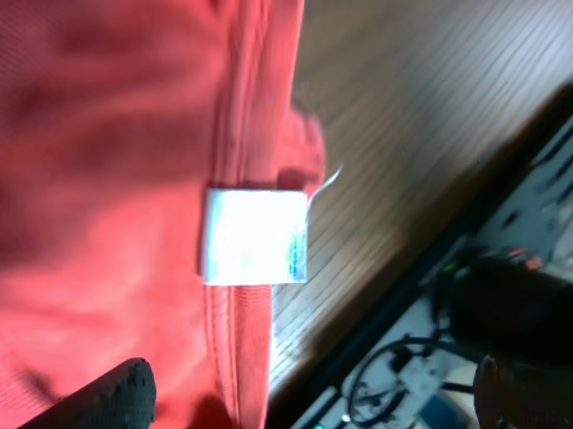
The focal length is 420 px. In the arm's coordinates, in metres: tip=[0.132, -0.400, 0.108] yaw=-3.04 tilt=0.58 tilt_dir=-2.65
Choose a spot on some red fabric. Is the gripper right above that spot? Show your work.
Red fabric: at (95, 106)
Where the gripper would land: (181, 251)
Offset right in the picture: about -0.030 m
Offset up in the picture: about 0.063 m
Picture right, in the arm's axes = (cos(yaw), sin(yaw)) = (cos(-3.04), sin(-3.04)) = (-0.995, -0.101)
Picture up, in the arm's axes = (-sin(yaw), cos(yaw)) = (0.101, -0.995)
Move = offset right * picture right + offset up * picture up = -0.030 * (-0.995, -0.101) + 0.063 * (0.101, -0.995) = (0.036, -0.060) m
New position = tip + move = (0.132, -0.400) + (0.036, -0.060) = (0.168, -0.460) m
Distance to move = sqrt(0.036^2 + (-0.060)^2) = 0.070 m
Lined up (within 0.02 m)? 0.070 >= 0.02, so no
